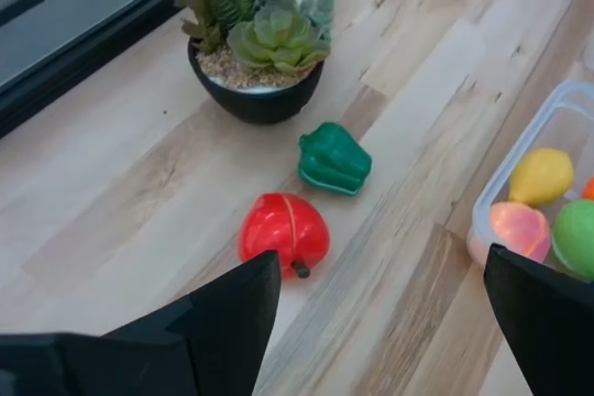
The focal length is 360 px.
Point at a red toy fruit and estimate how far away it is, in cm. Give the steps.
Location: (284, 227)
Edge pixels: (247, 219), (327, 251)
Size in pixels = sqrt((327 - 247)**2 + (251 - 219)**2) = 86 px
Actual size ~ 5.6 cm
Distance from the camera = focal length * actual size / size in pixels = 360 * 5.6 / 86 = 23.4 cm
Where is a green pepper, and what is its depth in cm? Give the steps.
Location: (336, 161)
Edge pixels: (300, 148), (370, 167)
Size in pixels = sqrt((370 - 300)**2 + (167 - 148)**2) = 73 px
Actual size ~ 5.4 cm
Distance from the camera = focal length * actual size / size in pixels = 360 * 5.4 / 73 = 26.6 cm
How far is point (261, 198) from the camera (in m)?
0.241
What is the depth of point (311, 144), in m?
0.259
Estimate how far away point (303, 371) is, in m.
0.234
